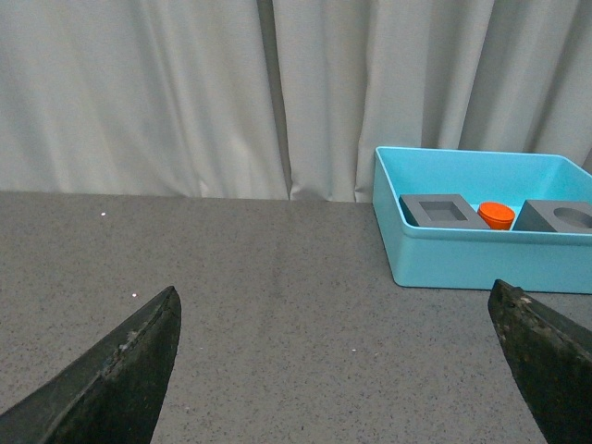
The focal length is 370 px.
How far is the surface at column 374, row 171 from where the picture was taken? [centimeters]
That's 64.5 centimeters.
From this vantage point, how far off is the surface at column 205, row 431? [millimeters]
It's roughly 328 millimeters from the lens.
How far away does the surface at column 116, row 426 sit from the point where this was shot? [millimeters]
Its depth is about 69 millimeters.
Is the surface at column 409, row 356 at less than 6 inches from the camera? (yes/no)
no
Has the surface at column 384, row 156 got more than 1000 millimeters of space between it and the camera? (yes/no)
no
